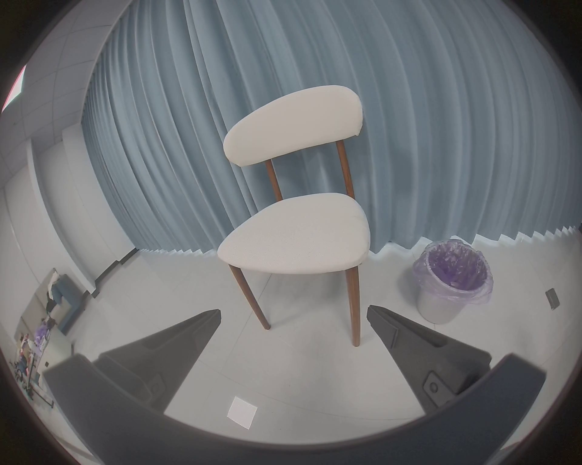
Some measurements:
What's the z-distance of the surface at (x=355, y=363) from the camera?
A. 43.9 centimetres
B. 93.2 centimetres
A
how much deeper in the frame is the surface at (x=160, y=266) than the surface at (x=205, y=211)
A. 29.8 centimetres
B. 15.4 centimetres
A
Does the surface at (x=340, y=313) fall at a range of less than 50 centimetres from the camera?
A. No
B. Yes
A
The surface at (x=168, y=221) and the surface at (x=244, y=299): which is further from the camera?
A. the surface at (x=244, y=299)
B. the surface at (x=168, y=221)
B
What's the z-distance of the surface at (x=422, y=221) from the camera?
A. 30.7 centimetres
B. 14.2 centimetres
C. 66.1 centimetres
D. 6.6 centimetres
C
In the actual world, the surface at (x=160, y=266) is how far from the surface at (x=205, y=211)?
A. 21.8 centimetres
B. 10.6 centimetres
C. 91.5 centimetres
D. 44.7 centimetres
C
